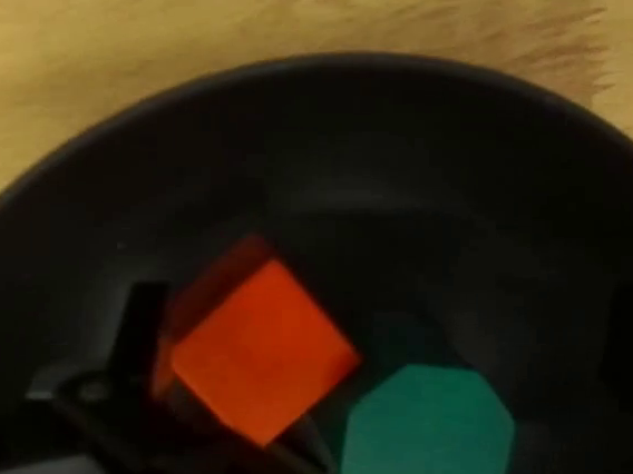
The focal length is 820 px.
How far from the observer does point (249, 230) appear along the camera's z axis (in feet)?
0.62

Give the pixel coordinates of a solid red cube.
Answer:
(268, 351)

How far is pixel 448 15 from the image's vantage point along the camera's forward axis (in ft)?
0.66

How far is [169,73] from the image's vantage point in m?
0.19

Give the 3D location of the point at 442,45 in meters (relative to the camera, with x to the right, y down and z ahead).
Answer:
(0.030, -0.047, 0.201)

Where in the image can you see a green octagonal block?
[430,432]

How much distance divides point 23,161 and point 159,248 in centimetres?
3.8

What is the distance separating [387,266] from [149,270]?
0.06m

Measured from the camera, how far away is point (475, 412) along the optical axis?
0.587 feet

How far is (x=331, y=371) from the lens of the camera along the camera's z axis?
0.17m

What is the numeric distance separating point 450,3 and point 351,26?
0.082 feet

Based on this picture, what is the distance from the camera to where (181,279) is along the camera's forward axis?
0.19 meters

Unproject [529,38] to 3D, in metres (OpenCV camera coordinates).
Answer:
(0.052, -0.049, 0.206)

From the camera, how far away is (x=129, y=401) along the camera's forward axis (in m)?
0.11

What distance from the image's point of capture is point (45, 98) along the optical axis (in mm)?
183
